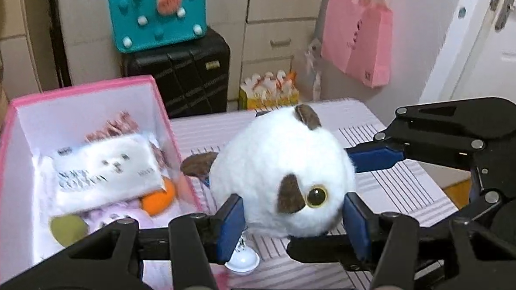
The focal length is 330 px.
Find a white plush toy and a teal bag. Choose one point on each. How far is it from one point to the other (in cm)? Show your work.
White plush toy: pixel (292, 175), depth ≈ 14.1 cm
Teal bag: pixel (156, 9), depth ≈ 87.1 cm
Offset in the image plane ≈ 53.7 cm
Depth offset = 87.1 - 14.1 = 73.0 cm
Distance = √(offset in the image plane² + depth offset²) = √(53.7² + 73.0²) = 90.6 cm
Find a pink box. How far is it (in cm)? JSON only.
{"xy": [43, 124], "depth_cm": 34.8}
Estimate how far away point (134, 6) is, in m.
0.823
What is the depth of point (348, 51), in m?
1.162
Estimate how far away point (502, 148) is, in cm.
15.0
